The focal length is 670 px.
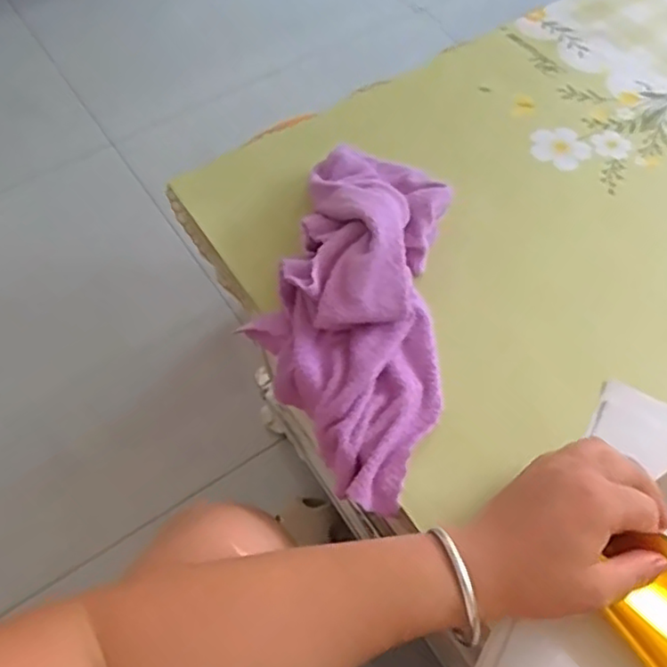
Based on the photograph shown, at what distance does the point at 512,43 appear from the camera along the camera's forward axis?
716mm

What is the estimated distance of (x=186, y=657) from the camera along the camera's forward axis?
335 mm

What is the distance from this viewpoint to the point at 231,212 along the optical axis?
625 millimetres

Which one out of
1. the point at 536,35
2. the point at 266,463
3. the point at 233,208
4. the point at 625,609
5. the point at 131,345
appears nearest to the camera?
the point at 625,609

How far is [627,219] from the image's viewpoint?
1.857ft

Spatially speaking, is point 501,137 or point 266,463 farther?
point 266,463

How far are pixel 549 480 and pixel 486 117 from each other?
0.401 meters

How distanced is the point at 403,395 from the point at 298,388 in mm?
81

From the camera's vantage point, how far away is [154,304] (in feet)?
3.682

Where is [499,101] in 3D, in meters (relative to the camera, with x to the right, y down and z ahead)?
(0.168, -0.235, 0.666)

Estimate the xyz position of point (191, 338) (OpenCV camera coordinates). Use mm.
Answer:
(-254, 9, 1200)

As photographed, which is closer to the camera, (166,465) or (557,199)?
(557,199)

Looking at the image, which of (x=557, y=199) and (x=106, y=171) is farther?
(x=106, y=171)

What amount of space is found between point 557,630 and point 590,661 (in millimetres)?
23

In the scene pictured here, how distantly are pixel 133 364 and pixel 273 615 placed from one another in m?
0.874

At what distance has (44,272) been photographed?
3.416 feet

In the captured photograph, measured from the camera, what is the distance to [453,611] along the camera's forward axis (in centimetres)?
35.9

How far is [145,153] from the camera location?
1.417m

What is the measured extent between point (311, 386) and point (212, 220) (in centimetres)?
21.7

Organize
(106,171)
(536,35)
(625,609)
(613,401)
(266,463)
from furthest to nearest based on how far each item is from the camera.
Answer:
1. (106,171)
2. (266,463)
3. (536,35)
4. (613,401)
5. (625,609)

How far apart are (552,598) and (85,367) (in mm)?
925

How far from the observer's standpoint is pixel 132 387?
1.192 metres

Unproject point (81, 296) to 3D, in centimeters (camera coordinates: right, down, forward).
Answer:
(-40.2, -5.9, 107.9)
